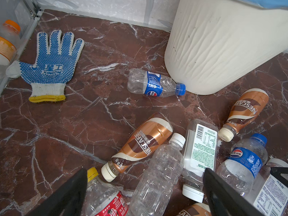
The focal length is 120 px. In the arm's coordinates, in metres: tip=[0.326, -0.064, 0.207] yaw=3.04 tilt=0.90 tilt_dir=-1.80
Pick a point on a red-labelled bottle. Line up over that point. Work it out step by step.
Red-labelled bottle: pixel (106, 198)
Spot straight below the gripper: (129, 169)
Offset right in the picture ≈ -0.038 m
Offset up in the picture ≈ -0.037 m
Picture right, in the arm's axes = (cos(yaw), sin(yaw)) = (cos(3.04), sin(3.04)) = (-0.995, 0.101)
Picture up, in the arm's axes = (-sin(yaw), cos(yaw)) = (-0.101, -0.995)
Move = offset right × picture right + offset up × picture up = -0.038 × (-0.995, 0.101) + (-0.037) × (-0.101, -0.995) = (0.042, 0.033) m
Target = tip + move = (0.326, -0.064) + (0.042, 0.033) = (0.368, -0.031) m
Length of the move = √(0.042² + 0.033²) = 0.053 m
Lined up to begin with (within 0.02 m)? 0.053 ≥ 0.02, so no
